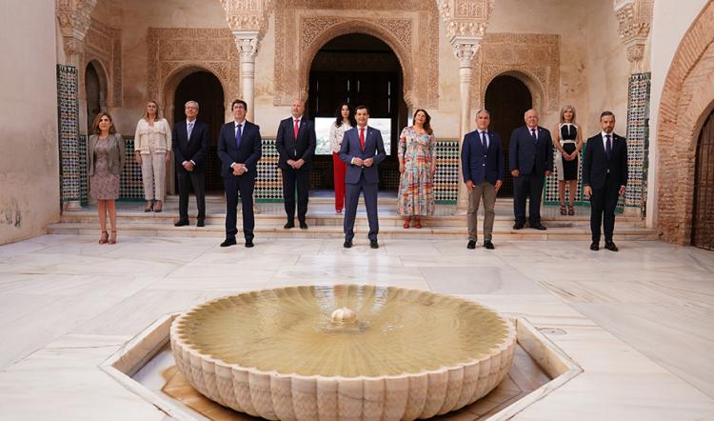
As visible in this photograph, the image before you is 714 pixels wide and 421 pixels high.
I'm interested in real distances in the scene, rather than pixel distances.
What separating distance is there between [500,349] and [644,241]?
5008 millimetres

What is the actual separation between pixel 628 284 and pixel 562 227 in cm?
270

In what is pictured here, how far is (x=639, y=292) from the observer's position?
3.81 metres

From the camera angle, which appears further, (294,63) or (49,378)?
(294,63)

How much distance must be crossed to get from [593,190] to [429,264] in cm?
188

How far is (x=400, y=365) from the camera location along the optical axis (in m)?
2.00

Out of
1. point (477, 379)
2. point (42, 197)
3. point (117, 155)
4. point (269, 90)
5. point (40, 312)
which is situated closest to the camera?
point (477, 379)

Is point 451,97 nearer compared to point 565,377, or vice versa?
point 565,377

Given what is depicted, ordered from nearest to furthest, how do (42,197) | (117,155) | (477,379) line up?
(477,379), (117,155), (42,197)

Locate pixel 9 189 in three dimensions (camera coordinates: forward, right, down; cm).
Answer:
(590, -349, -22)

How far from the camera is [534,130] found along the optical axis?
6418mm

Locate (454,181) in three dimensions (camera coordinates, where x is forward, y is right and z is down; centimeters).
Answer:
(888, 147, -44)

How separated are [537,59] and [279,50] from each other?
397cm

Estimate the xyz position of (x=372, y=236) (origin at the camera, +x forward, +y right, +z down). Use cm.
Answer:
(563, 15, 25)

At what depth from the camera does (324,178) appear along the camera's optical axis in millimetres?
12031

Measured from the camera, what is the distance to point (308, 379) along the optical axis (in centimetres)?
180

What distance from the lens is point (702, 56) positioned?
571 centimetres

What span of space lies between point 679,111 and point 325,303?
513cm

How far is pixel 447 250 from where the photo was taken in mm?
5570

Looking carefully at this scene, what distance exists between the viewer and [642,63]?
6.97 metres

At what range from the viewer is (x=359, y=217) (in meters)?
6.77

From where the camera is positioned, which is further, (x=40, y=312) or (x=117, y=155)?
(x=117, y=155)

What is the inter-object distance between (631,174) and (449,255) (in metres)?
3.19
